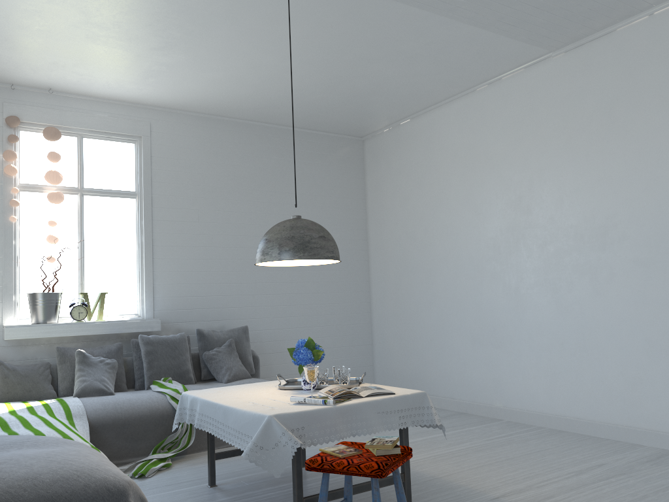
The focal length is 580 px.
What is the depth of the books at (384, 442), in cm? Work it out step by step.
Edges: (365, 443), (397, 442)
True size: about 15.9 cm
Size in the image = sqrt((397 - 365)^2 + (443 - 442)^2) = 32 px
Depth = focal length * true size / size in the image = 580 * 15.9 / 32 = 288.2 cm
